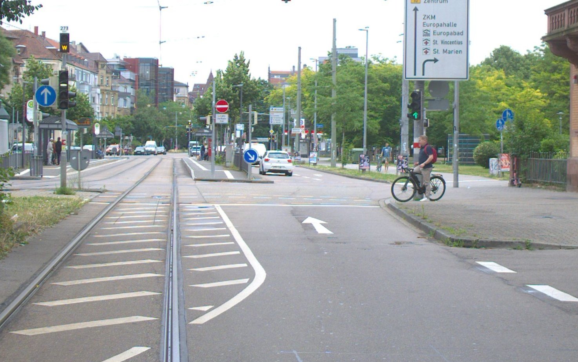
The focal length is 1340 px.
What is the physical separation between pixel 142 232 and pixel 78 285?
8077mm

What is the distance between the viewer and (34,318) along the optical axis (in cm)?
1148

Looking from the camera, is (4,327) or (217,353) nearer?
(217,353)

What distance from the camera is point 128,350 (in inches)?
391

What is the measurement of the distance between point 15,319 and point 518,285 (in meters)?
5.96

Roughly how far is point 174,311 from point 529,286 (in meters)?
4.58

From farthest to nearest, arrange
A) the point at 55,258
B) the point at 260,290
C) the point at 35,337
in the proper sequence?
1. the point at 55,258
2. the point at 260,290
3. the point at 35,337

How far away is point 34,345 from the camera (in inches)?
399

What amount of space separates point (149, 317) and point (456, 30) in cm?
2687

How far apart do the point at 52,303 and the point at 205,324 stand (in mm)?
2025

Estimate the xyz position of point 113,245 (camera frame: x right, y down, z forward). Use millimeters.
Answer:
(-2545, 932, 19487)

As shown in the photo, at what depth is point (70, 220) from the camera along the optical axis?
24.6 meters

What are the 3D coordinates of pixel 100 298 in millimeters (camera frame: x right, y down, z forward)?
(-1842, 1142, 13153)

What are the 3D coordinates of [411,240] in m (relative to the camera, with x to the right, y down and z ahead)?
(1.96, 0.94, 21.68)

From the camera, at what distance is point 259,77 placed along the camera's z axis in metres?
75.2

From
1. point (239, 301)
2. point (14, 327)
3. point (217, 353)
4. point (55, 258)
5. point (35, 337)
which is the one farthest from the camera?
point (55, 258)

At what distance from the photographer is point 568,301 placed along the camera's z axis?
536 inches

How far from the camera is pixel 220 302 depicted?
12921 mm

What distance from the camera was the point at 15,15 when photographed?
1902cm

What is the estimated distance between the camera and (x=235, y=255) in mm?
18021

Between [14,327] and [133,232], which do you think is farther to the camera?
[133,232]

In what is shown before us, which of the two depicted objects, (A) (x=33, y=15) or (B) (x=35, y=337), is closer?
(B) (x=35, y=337)

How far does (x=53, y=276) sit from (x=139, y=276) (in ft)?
3.17
